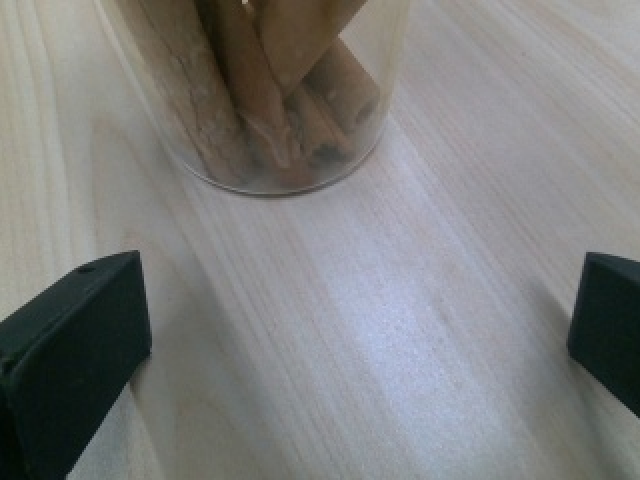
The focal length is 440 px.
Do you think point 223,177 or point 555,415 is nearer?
point 555,415

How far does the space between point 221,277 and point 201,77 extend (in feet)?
0.148

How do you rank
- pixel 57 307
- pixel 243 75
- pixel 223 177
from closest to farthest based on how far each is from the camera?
pixel 57 307 → pixel 243 75 → pixel 223 177

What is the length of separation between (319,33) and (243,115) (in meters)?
0.023

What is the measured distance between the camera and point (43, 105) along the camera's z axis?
0.129 metres

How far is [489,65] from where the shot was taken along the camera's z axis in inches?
5.36

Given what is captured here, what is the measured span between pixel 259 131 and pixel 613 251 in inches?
3.57

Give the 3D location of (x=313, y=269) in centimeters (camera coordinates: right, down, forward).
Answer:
(-0.2, 0.7, 10.5)

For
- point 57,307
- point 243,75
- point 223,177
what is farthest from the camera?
point 223,177

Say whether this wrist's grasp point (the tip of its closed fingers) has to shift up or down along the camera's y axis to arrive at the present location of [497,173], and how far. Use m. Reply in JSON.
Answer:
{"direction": "up", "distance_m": 0.025}

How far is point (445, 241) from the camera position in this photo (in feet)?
0.354

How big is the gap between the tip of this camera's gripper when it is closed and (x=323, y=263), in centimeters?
1.1

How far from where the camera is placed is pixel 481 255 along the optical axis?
0.106 m

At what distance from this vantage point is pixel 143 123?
0.411 feet

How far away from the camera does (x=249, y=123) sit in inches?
3.69

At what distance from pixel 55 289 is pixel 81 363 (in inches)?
0.50

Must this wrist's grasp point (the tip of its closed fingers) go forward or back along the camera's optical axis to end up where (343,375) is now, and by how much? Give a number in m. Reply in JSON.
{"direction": "back", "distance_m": 0.019}

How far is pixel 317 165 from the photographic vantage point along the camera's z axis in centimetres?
10.8

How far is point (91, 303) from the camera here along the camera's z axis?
0.065 meters

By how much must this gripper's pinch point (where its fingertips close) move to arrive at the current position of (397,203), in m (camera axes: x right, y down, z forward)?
(0.011, -0.016, 0.001)

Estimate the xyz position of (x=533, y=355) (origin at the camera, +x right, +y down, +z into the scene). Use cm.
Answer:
(4.7, 2.5, 9.5)

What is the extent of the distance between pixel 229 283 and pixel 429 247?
0.162 ft

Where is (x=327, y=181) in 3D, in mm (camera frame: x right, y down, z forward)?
(2, -15, 114)

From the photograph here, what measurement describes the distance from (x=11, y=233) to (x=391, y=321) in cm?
9.7

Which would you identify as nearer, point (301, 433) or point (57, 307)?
point (57, 307)

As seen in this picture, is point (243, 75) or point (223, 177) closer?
point (243, 75)

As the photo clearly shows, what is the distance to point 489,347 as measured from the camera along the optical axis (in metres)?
0.096
